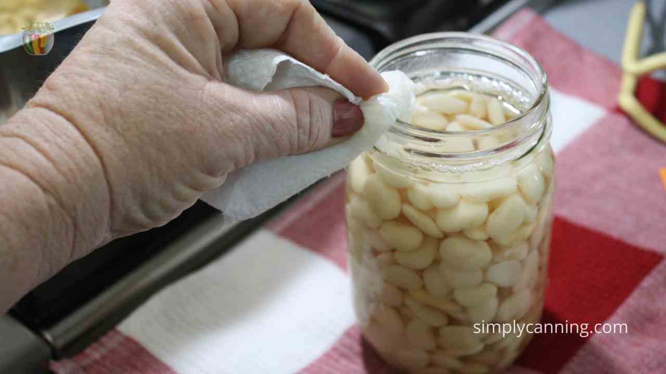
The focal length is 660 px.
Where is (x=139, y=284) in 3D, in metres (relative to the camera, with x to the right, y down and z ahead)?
(-0.14, 0.07, 0.48)

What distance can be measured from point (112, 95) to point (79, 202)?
43mm

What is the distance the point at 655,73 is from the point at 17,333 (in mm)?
588

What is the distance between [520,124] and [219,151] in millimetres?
157

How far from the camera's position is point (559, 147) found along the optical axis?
571mm

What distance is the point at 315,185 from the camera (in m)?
0.56

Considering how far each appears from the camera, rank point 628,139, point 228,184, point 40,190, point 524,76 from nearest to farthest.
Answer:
point 40,190, point 228,184, point 524,76, point 628,139

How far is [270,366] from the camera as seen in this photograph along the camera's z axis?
42cm

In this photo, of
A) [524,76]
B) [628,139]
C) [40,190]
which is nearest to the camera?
[40,190]

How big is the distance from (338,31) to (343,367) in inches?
11.4

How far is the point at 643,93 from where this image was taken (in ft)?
1.98

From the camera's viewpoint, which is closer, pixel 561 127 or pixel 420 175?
pixel 420 175

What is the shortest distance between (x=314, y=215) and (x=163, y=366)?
0.17 m

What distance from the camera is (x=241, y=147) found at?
0.28 metres

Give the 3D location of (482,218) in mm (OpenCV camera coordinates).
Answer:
(77, 16, 340)

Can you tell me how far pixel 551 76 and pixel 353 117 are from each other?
15.2 inches

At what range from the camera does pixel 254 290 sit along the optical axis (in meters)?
0.47

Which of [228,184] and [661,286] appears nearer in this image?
[228,184]

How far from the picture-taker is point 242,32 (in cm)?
31

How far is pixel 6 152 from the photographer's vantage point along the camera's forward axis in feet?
0.80

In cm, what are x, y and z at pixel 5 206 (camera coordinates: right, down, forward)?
(-12, 1, 24)

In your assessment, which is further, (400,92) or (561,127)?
(561,127)

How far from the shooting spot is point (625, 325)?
16.9 inches
